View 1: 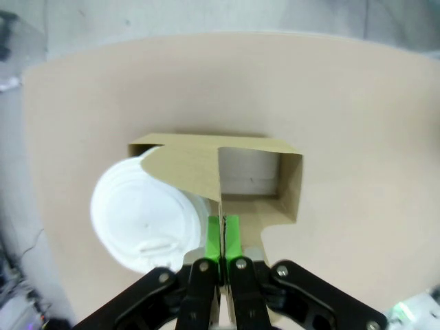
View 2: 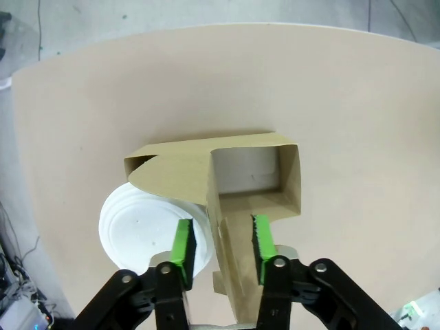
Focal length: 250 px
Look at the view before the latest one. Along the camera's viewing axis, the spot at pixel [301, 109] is 36 centimeters out.
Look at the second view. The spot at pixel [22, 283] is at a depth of 133 centimeters.
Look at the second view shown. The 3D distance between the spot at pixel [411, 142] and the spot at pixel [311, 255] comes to 26 centimeters.
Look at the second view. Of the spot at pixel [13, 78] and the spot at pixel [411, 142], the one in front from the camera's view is the spot at pixel [13, 78].
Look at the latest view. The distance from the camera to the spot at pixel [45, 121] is 31 centimeters.
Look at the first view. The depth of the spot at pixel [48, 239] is 39 centimeters.
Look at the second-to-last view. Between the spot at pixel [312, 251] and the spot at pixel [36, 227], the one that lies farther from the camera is the spot at pixel [36, 227].
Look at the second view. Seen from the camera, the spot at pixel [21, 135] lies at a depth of 31 centimeters.
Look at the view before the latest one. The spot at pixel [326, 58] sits 34 centimeters from the camera.
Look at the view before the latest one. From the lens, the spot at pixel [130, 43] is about 33 centimeters away.
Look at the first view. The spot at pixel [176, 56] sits 34 centimeters from the camera.
